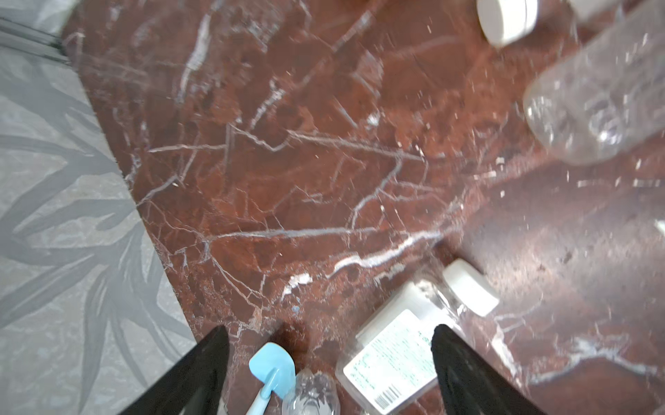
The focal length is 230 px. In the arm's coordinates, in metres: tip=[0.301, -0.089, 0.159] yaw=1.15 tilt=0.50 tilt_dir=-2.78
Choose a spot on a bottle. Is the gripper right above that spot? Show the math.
Bottle: pixel (384, 372)
Where the gripper would land: (382, 243)
Gap right in the image ~ 0.010 m
Gap up in the image ~ -0.101 m
Image right, in the arm's axes = (cos(yaw), sin(yaw)) = (cos(1.15), sin(1.15)) = (0.408, 0.913)
Image up, in the arm's axes = (-sin(yaw), cos(yaw)) = (-0.913, 0.408)
Move = gap right * image right + gap up * image up = 0.010 * (0.408, 0.913) + (-0.101) * (-0.913, 0.408) = (0.096, -0.032) m
Target = tip + move = (0.301, -0.089) + (0.096, -0.032) = (0.397, -0.121) m
Distance to move = sqrt(0.096**2 + (-0.032)**2) = 0.101 m
Lined up (within 0.02 m)? 0.101 >= 0.02, so no
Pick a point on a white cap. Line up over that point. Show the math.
White cap: pixel (467, 283)
Where the gripper would land: (382, 243)
Gap right in the image ~ 0.069 m
Gap up in the image ~ -0.012 m
Image right, in the arm's axes = (cos(yaw), sin(yaw)) = (cos(1.15), sin(1.15)) = (0.408, 0.913)
Image up, in the arm's axes = (-sin(yaw), cos(yaw)) = (-0.913, 0.408)
Move = gap right * image right + gap up * image up = 0.069 * (0.408, 0.913) + (-0.012) * (-0.913, 0.408) = (0.039, 0.058) m
Target = tip + move = (0.301, -0.089) + (0.039, 0.058) = (0.340, -0.031) m
Distance to move = sqrt(0.039**2 + 0.058**2) = 0.070 m
Already lined up (within 0.02 m)? 0.070 >= 0.02, so no
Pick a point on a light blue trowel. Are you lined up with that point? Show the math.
Light blue trowel: pixel (271, 363)
Where the gripper would land: (382, 243)
Gap right in the image ~ -0.138 m
Gap up in the image ~ -0.162 m
Image right, in the arm's axes = (cos(yaw), sin(yaw)) = (cos(1.15), sin(1.15)) = (0.408, 0.913)
Image up, in the arm's axes = (-sin(yaw), cos(yaw)) = (-0.913, 0.408)
Move = gap right * image right + gap up * image up = -0.138 * (0.408, 0.913) + (-0.162) * (-0.913, 0.408) = (0.092, -0.192) m
Target = tip + move = (0.301, -0.089) + (0.092, -0.192) = (0.393, -0.281) m
Distance to move = sqrt(0.092**2 + (-0.192)**2) = 0.213 m
Lined up (within 0.02 m)? 0.213 >= 0.02, so no
